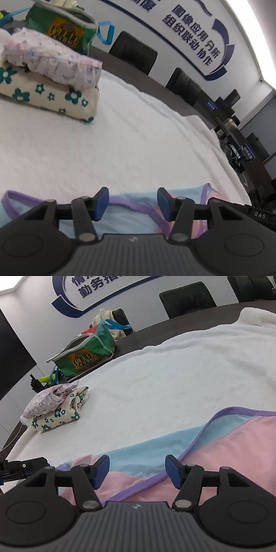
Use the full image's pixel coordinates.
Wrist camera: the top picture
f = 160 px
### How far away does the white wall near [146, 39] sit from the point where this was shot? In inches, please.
It's about 85.1 in away.

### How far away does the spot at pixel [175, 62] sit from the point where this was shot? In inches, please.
It's about 100.2 in away.

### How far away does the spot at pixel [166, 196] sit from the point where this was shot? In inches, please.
It's about 4.5 in away.

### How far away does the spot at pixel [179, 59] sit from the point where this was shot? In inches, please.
It's about 99.4 in away.

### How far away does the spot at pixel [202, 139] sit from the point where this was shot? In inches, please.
It's about 26.2 in away.

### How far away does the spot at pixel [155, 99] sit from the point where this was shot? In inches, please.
It's about 23.7 in away.

